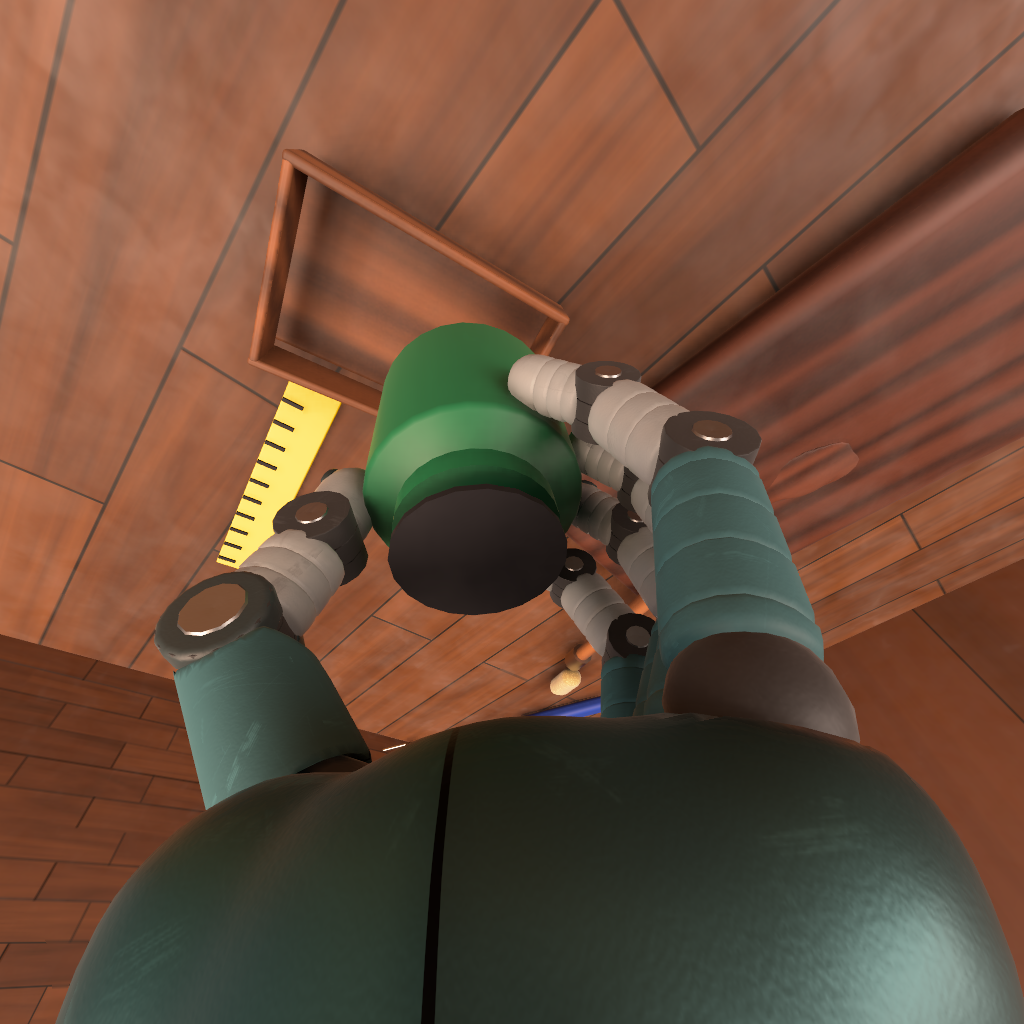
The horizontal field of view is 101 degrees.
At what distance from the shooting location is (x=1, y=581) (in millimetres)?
380

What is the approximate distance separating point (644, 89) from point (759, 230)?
0.334 feet

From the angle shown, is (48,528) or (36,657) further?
(36,657)

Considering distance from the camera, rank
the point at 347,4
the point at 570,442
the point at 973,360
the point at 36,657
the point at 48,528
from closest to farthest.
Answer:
the point at 570,442 < the point at 347,4 < the point at 973,360 < the point at 48,528 < the point at 36,657

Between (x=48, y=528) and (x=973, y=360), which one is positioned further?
(x=48, y=528)

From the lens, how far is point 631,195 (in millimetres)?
236

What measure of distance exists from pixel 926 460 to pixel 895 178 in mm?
208

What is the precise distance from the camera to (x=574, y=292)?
0.266m

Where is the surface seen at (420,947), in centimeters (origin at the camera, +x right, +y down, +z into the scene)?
(-0.5, 2.5, 2.4)

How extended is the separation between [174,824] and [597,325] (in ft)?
4.883

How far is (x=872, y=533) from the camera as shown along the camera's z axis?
438 millimetres

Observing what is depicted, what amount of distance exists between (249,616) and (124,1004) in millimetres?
64

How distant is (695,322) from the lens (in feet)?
0.933

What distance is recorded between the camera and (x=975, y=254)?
0.786ft

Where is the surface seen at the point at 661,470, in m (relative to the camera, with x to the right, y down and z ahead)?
(0.028, -0.008, 0.079)

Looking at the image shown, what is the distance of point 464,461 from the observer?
108 millimetres

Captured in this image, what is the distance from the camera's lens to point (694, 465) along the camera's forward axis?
7.2 centimetres

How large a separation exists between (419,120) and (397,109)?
1.1 centimetres

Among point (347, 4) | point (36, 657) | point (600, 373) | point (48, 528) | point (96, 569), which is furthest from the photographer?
point (36, 657)

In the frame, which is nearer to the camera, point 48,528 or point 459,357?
point 459,357

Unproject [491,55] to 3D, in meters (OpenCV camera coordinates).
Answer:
(-0.010, -0.213, 0.198)

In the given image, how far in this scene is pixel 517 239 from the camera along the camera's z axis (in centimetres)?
24.5

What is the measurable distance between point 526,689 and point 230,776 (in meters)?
0.565
